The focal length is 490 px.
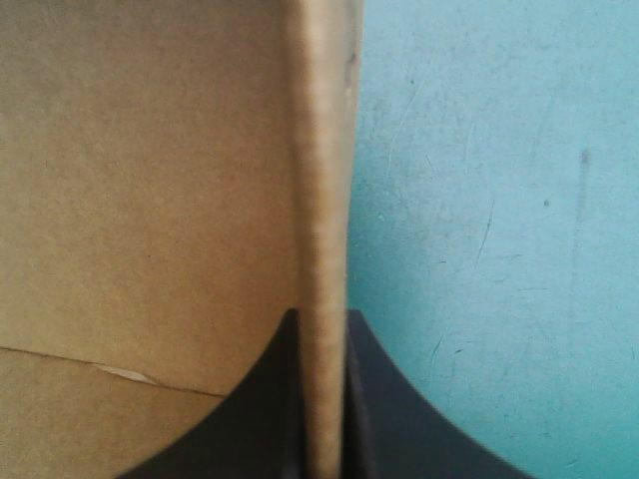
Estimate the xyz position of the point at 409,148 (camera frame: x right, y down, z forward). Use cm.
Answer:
(5.9, -4.4, 32.0)

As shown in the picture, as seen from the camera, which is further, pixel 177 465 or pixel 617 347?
pixel 617 347

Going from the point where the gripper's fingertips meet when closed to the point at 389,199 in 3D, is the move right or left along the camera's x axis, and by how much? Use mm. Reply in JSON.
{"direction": "right", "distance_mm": 45}

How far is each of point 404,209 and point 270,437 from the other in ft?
0.845

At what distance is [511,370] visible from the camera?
301 mm

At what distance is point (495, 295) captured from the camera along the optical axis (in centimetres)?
30.6

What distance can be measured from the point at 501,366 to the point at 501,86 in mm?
176

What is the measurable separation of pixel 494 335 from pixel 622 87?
175 mm

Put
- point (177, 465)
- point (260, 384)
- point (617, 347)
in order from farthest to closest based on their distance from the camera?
point (617, 347), point (260, 384), point (177, 465)

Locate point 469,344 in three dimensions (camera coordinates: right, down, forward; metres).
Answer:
(0.093, 0.079, 0.305)

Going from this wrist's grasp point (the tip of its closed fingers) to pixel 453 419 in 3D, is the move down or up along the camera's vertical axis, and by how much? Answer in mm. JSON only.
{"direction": "down", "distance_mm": 92}

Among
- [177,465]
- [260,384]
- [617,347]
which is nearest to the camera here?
[177,465]

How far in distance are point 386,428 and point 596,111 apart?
1.002 ft

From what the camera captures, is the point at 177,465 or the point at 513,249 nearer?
the point at 177,465

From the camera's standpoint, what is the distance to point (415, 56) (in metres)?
0.325

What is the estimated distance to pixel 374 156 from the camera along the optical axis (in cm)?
32.1

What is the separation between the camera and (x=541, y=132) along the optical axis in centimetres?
31.3

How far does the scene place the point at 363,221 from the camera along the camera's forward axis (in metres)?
0.318

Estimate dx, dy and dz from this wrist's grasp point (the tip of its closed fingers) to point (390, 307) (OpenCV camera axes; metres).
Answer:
(0.044, 0.026, 0.189)

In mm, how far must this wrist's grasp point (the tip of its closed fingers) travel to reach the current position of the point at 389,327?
196

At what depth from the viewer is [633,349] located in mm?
296

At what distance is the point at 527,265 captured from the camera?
0.306 m

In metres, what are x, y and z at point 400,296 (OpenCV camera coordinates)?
(0.052, 0.051, 0.311)

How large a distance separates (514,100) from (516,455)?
21.8cm

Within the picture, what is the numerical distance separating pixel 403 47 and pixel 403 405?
0.947 feet

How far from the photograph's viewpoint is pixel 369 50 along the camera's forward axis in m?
0.329

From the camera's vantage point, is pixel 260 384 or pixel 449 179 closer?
pixel 260 384
